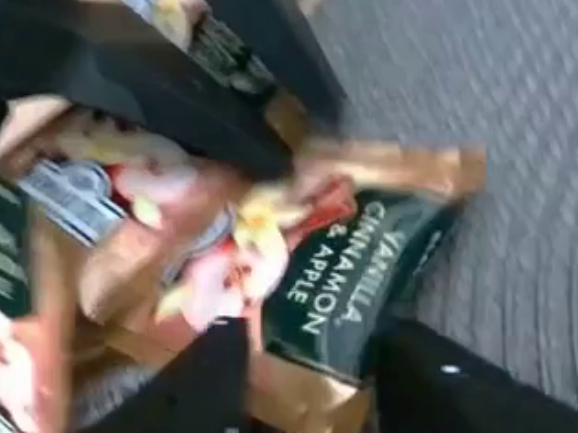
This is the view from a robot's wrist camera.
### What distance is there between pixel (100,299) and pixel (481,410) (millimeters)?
Roughly 89 mm in a straight line.

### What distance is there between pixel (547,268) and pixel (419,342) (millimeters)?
Roughly 35 mm in a straight line.

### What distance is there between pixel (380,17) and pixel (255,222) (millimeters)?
Roughly 63 mm in a straight line.

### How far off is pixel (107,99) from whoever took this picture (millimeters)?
Approximately 139 mm.

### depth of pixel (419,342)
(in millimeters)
90 mm, roughly.

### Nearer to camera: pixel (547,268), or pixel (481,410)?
Pixel (481,410) is nearer the lens.

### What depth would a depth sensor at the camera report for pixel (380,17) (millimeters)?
About 152 mm from the camera.

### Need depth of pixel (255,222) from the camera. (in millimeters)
It's about 131 mm away.

